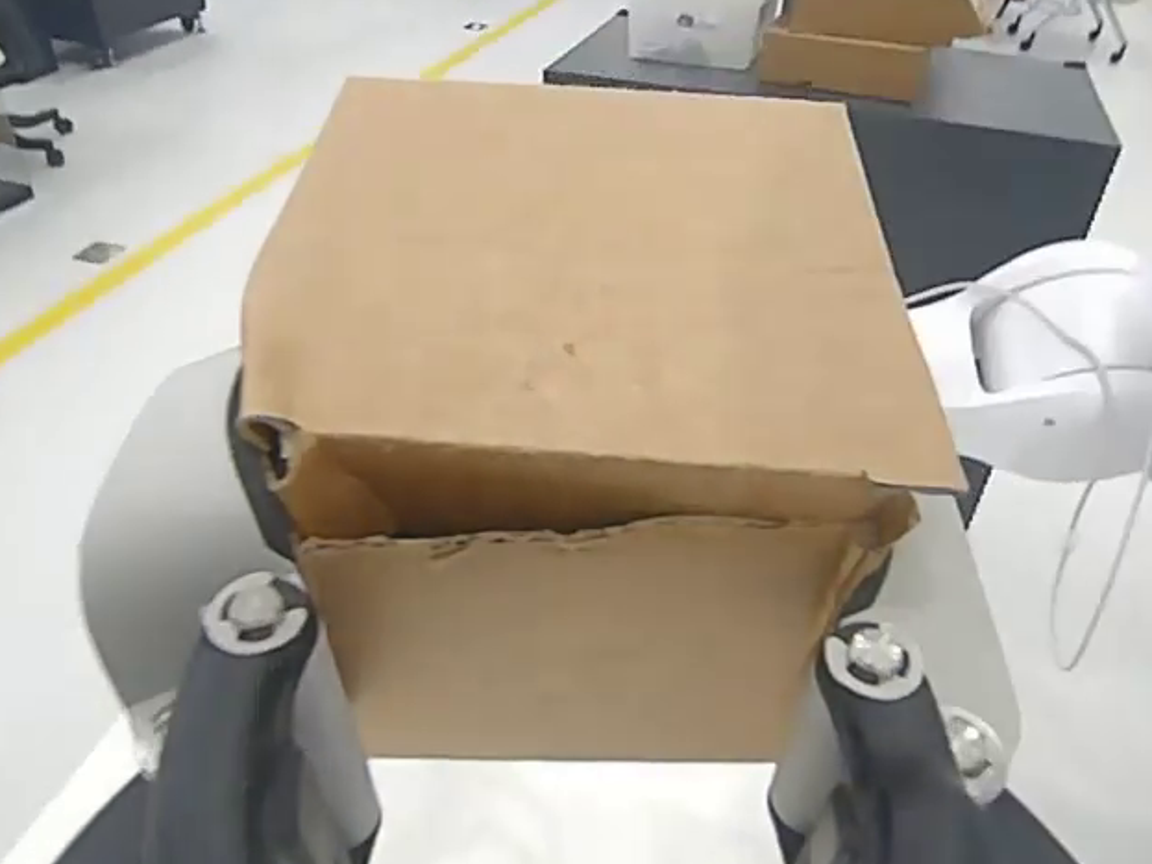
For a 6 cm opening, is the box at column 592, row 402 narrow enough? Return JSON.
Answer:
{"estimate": false}
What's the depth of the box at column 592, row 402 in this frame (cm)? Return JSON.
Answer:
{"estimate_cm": 10}
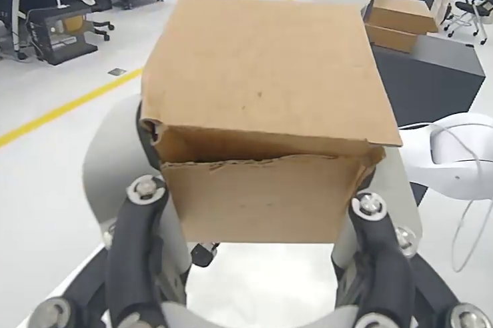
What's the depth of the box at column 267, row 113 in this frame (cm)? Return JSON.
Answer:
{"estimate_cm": 10}
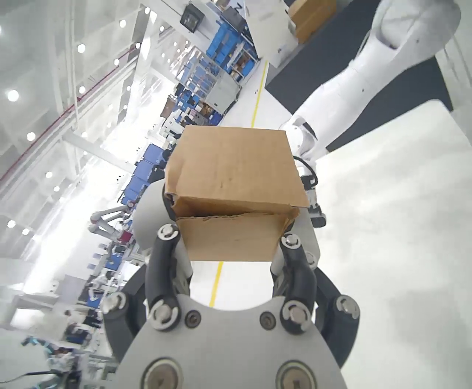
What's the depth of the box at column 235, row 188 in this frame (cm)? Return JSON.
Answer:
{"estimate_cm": 10}
